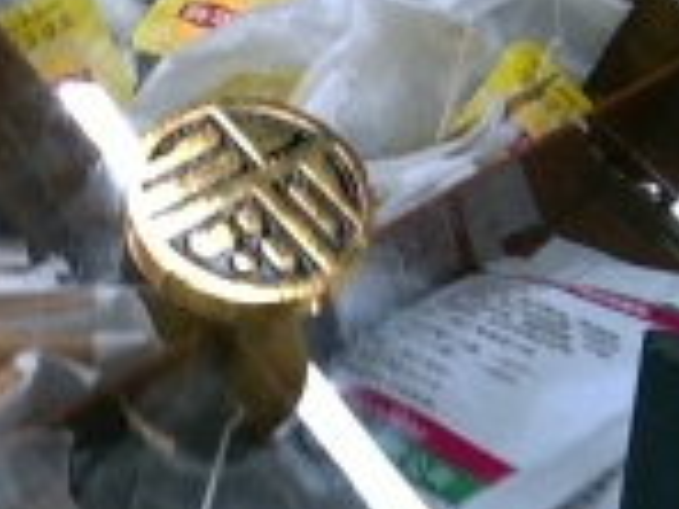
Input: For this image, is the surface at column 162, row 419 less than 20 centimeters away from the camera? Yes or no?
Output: yes
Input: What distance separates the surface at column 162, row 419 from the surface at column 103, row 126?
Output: Going straight from the surface at column 162, row 419 to the surface at column 103, row 126 covers 7.7 centimeters.
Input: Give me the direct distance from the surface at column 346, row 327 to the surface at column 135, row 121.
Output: Straight-line distance, the surface at column 346, row 327 to the surface at column 135, row 121: 5.6 centimeters.
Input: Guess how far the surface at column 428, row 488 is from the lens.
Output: The z-distance from the camera to the surface at column 428, row 488 is 15.4 centimeters.
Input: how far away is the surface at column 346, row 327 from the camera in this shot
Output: The depth of the surface at column 346, row 327 is 19.4 centimeters.
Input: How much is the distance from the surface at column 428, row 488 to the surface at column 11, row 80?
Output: The distance separating the surface at column 428, row 488 and the surface at column 11, row 80 is roughly 10.4 centimeters.
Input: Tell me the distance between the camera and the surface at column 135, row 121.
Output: From where the picture was taken, the surface at column 135, row 121 is about 17.8 centimeters away.
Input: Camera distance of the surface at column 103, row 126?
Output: From the lens, the surface at column 103, row 126 is about 19.9 centimeters away.
